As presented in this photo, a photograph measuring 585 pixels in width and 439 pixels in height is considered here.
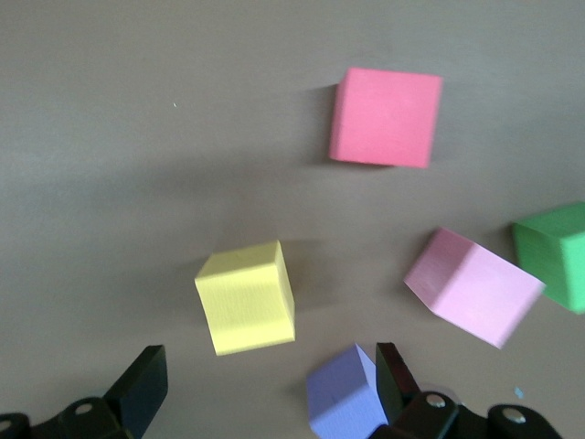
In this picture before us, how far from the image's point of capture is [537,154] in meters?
0.29

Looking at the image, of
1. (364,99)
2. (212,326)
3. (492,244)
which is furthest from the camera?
(492,244)

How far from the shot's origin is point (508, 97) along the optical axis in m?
0.28

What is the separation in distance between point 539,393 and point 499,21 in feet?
1.12

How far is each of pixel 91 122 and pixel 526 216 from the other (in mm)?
374

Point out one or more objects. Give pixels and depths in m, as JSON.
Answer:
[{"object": "red block", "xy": [386, 117], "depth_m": 0.231}, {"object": "green block", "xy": [553, 254], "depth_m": 0.267}, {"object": "tilted pink block", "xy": [473, 285], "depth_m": 0.259}, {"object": "purple block", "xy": [343, 398], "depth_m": 0.282}, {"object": "yellow block", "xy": [247, 297], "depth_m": 0.247}]

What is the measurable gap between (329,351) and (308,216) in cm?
13.1

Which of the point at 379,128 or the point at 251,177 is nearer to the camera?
the point at 379,128

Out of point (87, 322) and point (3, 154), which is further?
point (87, 322)

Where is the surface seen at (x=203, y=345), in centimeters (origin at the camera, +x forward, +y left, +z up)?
(32.6, 8.5, -11.5)

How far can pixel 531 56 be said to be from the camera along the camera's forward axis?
276mm

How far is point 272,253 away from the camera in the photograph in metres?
0.27

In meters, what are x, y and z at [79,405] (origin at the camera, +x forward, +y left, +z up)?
(0.103, 0.063, -0.054)

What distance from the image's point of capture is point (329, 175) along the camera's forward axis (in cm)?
29.5

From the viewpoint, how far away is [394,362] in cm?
12.8

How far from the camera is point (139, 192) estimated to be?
0.969ft

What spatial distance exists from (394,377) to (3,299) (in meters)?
0.35

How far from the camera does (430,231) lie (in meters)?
0.31
